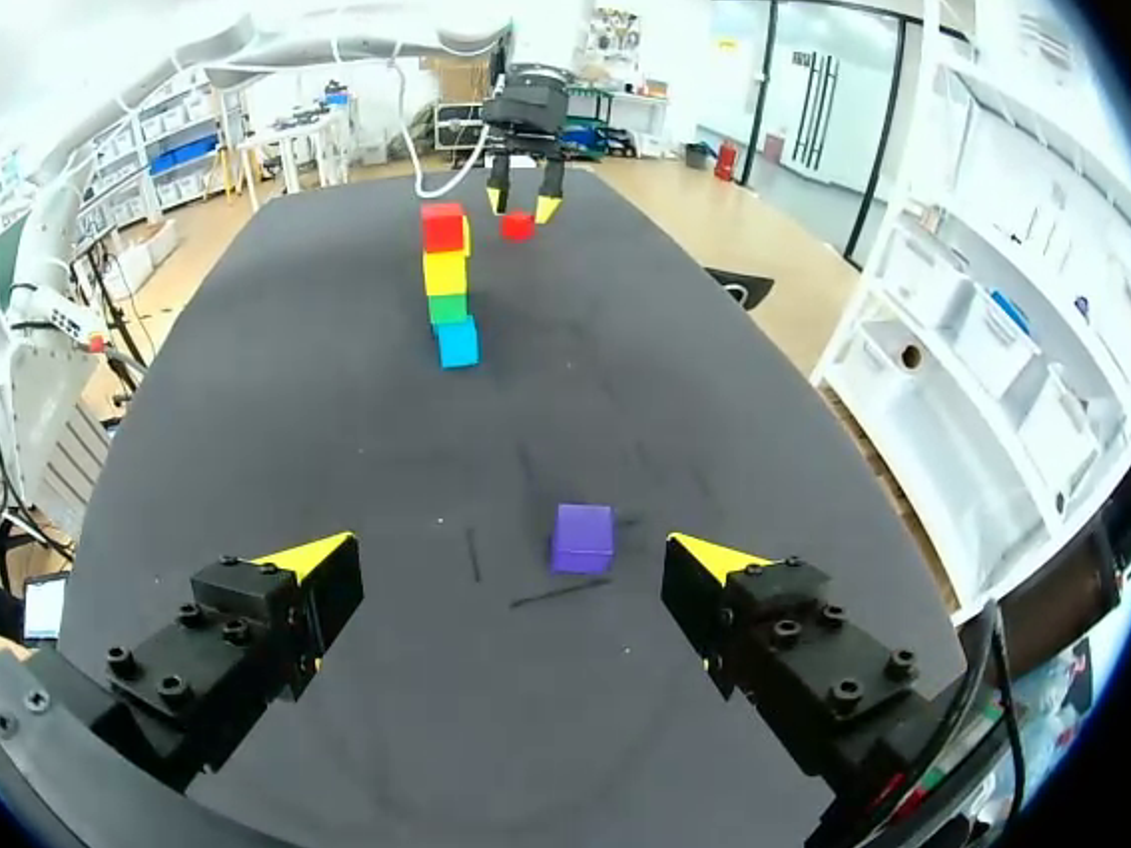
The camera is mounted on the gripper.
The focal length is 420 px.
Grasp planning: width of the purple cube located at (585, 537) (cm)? 3.3 cm
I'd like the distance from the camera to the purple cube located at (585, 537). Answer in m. 0.209 m
